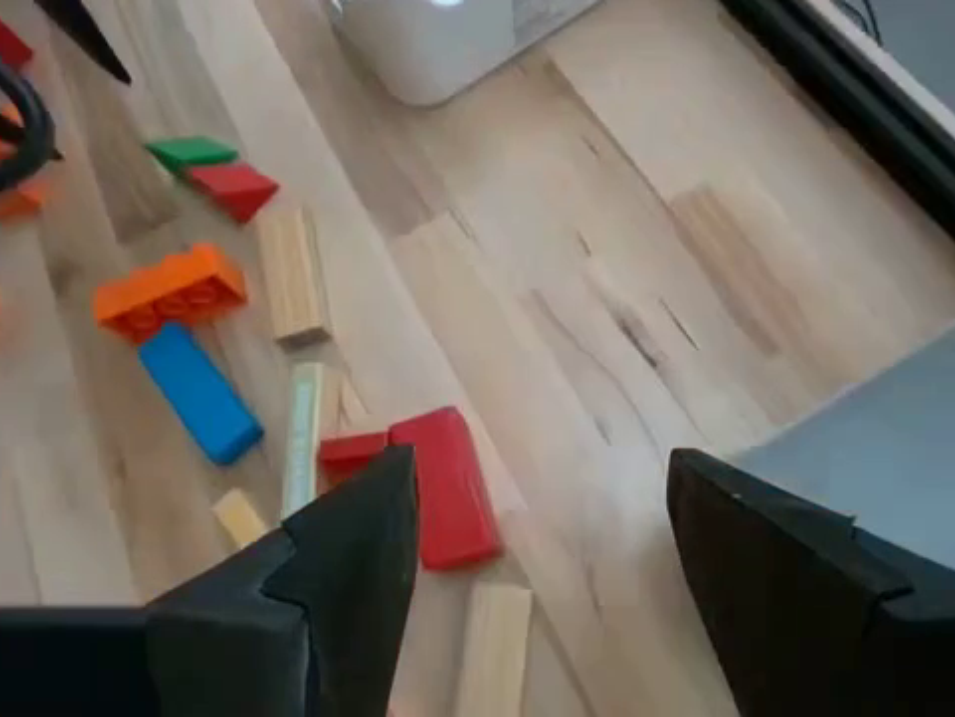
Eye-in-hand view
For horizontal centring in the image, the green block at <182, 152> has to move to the right.
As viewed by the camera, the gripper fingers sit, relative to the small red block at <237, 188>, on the right.
